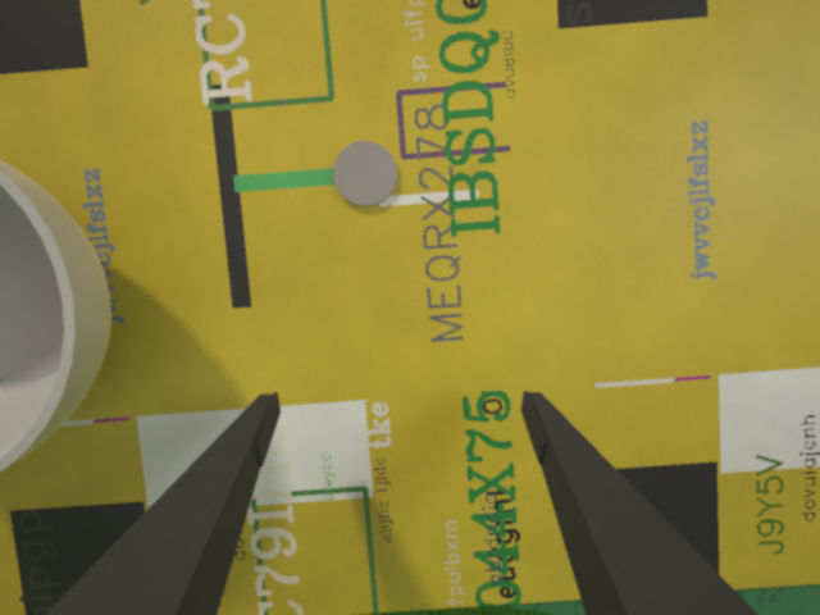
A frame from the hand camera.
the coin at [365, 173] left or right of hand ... left
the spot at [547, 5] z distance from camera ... 15.9 cm
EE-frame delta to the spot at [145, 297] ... left: 9.3 cm, then up: 1.8 cm, then forward: 3.7 cm
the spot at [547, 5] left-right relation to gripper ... right
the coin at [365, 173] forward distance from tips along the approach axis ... 5.1 cm
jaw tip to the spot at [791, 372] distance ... 14.4 cm
